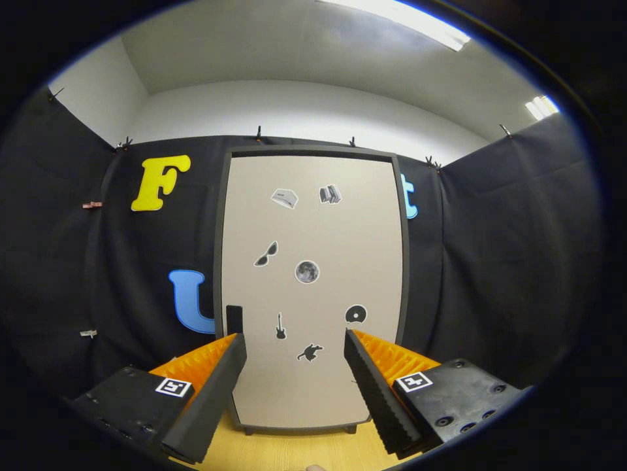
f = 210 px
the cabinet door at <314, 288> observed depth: 353 millimeters.
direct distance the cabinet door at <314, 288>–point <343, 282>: 50 millimeters.
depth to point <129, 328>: 550 millimeters.
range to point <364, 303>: 351 millimeters.
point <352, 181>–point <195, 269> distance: 644 millimeters.
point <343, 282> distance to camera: 356 millimeters.
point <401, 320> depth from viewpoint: 342 millimeters.
